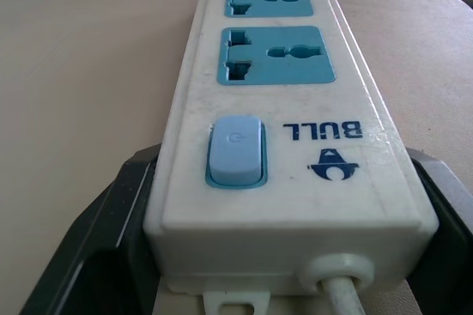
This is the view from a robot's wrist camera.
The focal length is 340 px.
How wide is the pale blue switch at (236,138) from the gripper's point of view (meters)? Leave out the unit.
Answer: 0.01
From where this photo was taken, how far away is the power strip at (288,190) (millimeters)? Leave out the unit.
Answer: 67
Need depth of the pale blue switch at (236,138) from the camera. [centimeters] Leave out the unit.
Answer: 7
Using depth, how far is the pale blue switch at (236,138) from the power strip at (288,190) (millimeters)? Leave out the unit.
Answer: 16
